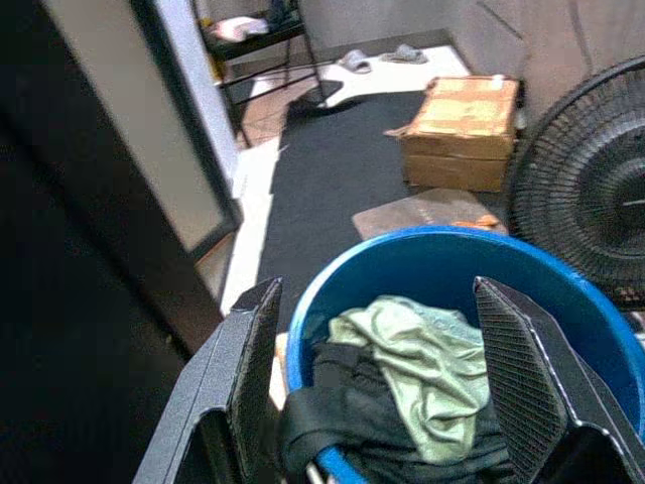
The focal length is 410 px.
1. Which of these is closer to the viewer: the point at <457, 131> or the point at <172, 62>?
the point at <172, 62>
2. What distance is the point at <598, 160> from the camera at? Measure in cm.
52.1 cm
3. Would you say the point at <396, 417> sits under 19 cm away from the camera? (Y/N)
N
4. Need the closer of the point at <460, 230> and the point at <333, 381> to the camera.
the point at <333, 381>
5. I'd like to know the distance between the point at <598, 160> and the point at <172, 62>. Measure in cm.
90.3 cm
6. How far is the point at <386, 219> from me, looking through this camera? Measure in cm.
121.0 cm
